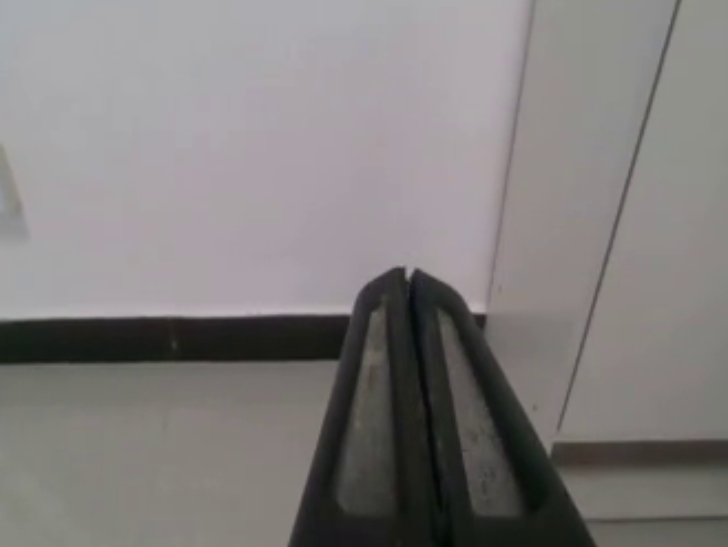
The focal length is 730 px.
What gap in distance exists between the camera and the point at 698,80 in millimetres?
387

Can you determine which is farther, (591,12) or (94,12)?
(94,12)

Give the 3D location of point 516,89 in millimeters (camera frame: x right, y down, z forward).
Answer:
(128, -155, 623)

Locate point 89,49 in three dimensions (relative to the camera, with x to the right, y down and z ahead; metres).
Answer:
(-0.222, -0.178, 0.578)

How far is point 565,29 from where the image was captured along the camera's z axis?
50.6 centimetres

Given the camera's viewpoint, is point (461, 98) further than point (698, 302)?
Yes

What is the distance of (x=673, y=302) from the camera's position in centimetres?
47.5

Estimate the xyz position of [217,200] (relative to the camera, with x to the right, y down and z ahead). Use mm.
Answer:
(-136, -65, 658)

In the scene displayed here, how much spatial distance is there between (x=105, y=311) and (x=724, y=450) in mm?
623

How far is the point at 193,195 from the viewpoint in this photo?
25.72 inches

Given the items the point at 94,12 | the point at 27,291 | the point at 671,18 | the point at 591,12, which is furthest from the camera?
the point at 27,291

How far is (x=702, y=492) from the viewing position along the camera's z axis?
64.5cm

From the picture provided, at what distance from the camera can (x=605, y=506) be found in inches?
24.63

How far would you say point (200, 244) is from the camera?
0.682 m

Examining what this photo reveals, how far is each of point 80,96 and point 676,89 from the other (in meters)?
0.455

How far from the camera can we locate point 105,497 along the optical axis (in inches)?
24.43

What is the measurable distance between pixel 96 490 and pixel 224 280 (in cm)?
23.0

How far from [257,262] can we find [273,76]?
0.182m

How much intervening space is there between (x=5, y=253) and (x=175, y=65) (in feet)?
0.826

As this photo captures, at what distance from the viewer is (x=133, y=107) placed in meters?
0.607

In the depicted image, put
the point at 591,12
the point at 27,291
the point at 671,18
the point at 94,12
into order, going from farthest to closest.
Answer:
the point at 27,291 > the point at 94,12 > the point at 591,12 > the point at 671,18

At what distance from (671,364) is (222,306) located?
42.1cm
